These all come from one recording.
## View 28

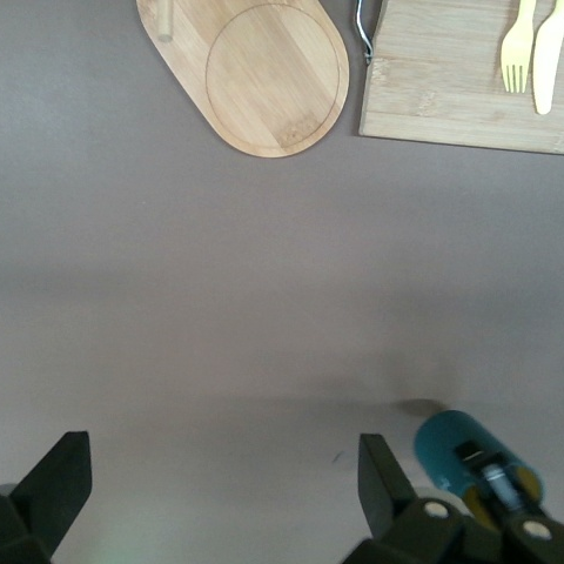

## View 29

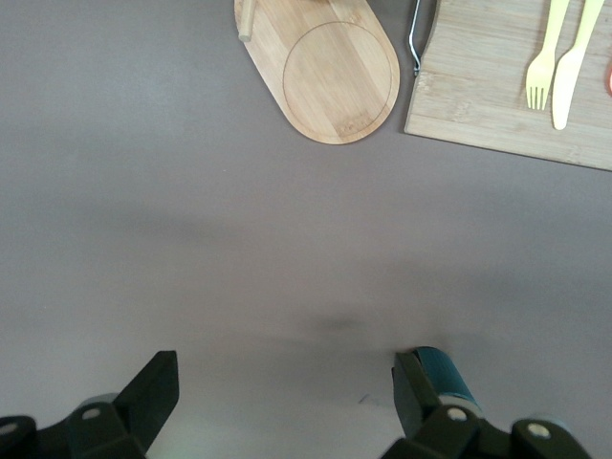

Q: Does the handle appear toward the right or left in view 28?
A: left
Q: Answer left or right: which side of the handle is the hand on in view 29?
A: left
